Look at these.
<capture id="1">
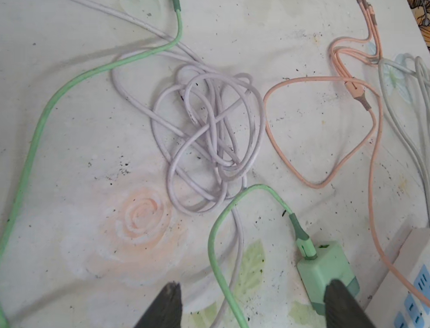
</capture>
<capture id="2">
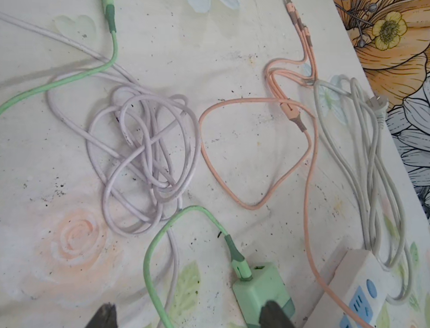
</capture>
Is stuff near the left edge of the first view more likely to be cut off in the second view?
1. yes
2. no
1
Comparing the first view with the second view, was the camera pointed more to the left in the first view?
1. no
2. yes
2
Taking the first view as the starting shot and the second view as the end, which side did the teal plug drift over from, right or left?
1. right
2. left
1
